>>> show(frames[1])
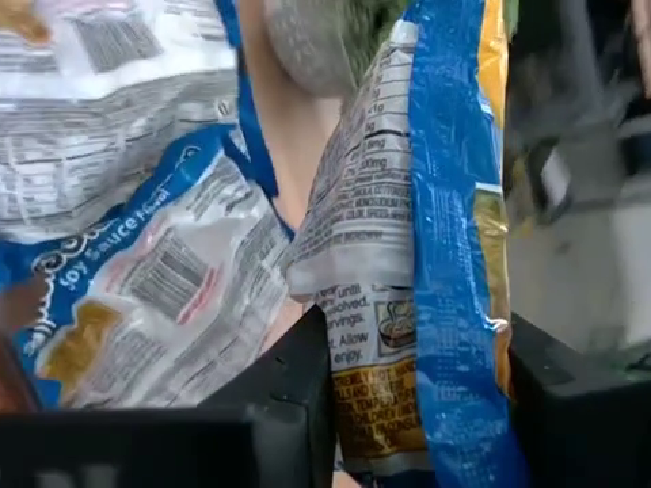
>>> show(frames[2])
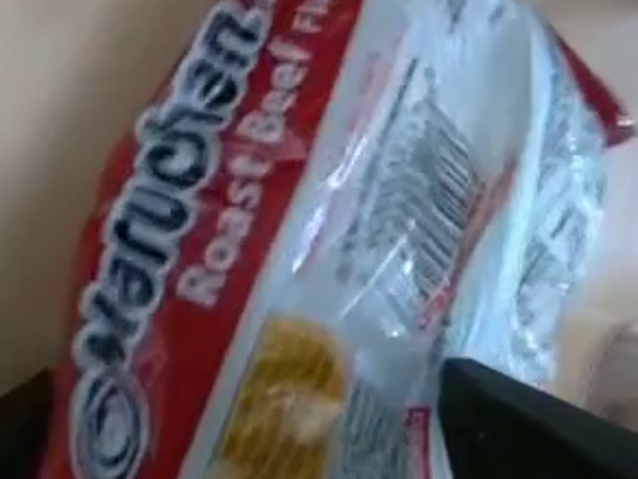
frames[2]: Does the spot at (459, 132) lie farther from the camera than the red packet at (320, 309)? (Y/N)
Y
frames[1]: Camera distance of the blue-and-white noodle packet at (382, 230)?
Close to 7.7 centimeters.
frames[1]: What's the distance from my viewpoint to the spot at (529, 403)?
Estimated at 6.2 centimeters.
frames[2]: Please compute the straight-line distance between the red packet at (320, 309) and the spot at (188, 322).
1.8 centimeters or so.
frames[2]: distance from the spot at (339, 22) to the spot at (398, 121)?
1.6 centimeters or so.
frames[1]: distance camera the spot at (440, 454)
6.5 centimeters or so.
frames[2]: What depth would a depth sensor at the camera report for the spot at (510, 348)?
12.7 centimeters or so.
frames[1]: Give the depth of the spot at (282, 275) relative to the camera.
Maybe 22.4 centimeters.
